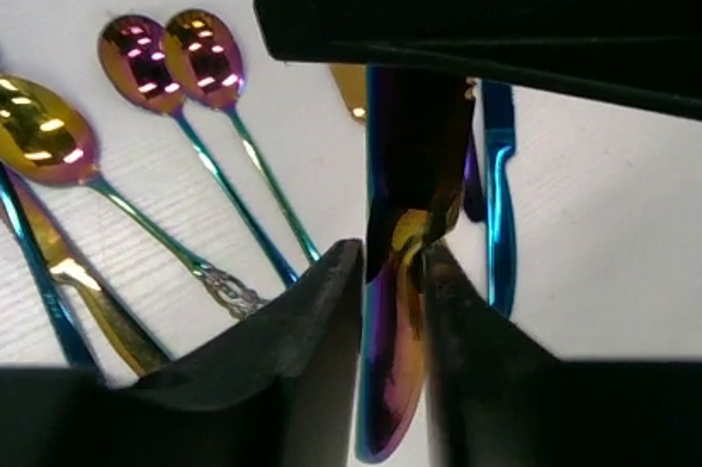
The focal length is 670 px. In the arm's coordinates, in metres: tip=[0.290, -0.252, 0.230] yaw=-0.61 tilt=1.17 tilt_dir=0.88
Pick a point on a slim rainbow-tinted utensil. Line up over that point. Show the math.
Slim rainbow-tinted utensil: at (386, 377)
Going straight down, the gripper lands at: (391, 257)
Offset right in the image ≈ 0.000 m
Offset up in the image ≈ -0.027 m
Image right, in the arm's axes = (cos(yaw), sin(yaw)) = (cos(-0.61), sin(-0.61)) = (0.820, -0.573)
Image up, in the arm's axes = (-sin(yaw), cos(yaw)) = (0.573, 0.820)
Move = offset right × image right + offset up × image up = 0.000 × (0.820, -0.573) + (-0.027) × (0.573, 0.820) = (-0.015, -0.022) m
Target = tip + move = (0.290, -0.252) + (-0.015, -0.022) = (0.275, -0.274) m
Length of the move = √((-0.015)² + (-0.022)²) = 0.027 m
Already lined up (within 0.02 m)? 0.027 ≥ 0.02, so no
